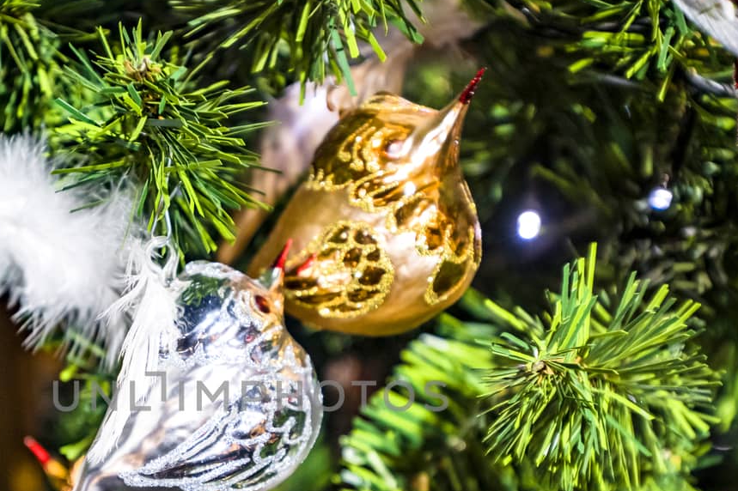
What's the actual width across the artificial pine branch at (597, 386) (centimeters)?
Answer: 5.8
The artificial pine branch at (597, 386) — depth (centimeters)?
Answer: 27.0
